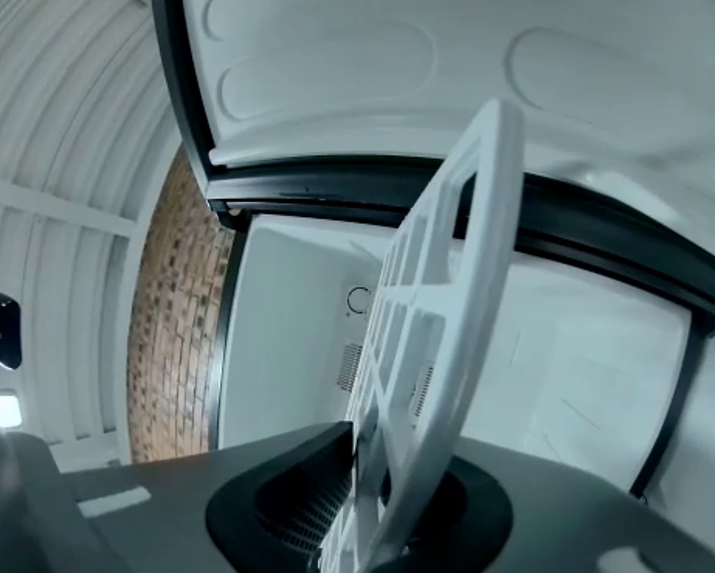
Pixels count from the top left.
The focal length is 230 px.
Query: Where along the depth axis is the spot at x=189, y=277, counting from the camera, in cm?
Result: The camera is 80.4 cm from the spot at x=189, y=277.
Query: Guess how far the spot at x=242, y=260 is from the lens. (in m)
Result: It's 0.230 m away.
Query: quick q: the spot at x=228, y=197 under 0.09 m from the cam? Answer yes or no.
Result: No
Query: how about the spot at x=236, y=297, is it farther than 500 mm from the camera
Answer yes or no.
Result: No
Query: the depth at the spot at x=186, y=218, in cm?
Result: It's 87.5 cm away.
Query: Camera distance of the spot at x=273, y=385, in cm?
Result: 28.7 cm or so.
